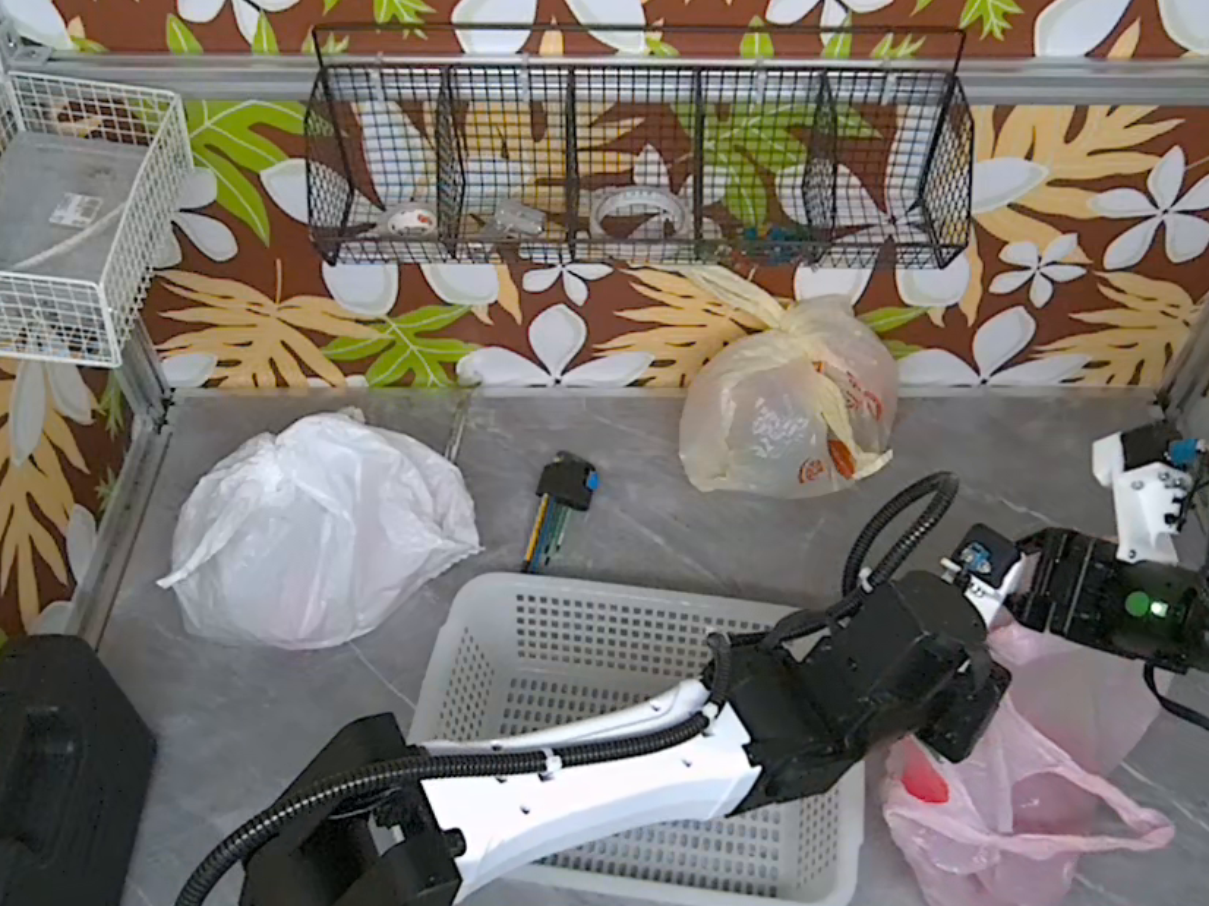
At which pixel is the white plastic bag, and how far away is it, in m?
(372, 521), 0.966 m
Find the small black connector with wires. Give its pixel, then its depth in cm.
(565, 488), 112.4 cm
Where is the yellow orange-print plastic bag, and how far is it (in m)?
(799, 407), 1.068 m
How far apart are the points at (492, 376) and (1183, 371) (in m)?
0.791
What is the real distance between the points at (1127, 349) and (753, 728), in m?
0.870
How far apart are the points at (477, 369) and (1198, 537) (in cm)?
79.9
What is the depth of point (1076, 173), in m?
1.051
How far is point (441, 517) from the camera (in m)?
1.020
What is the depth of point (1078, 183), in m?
1.054
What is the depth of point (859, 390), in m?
1.111
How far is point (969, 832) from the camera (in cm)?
70.5
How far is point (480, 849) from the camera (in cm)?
47.1
